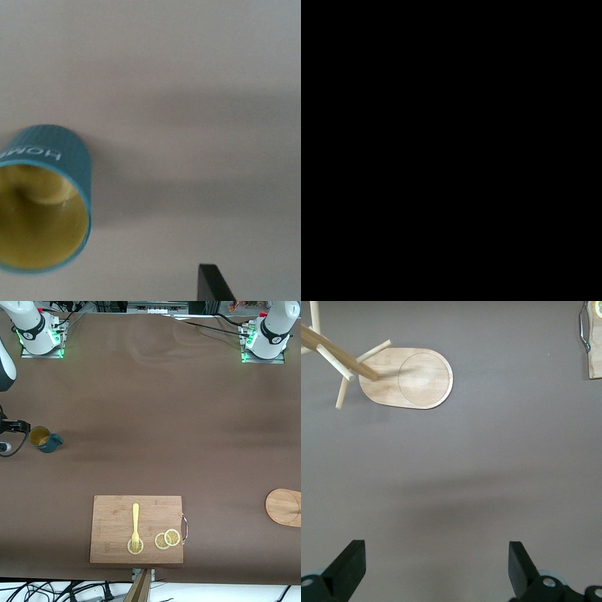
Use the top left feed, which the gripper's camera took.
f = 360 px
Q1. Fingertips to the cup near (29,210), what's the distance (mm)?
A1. The fingertips are 154mm from the cup near (29,210).

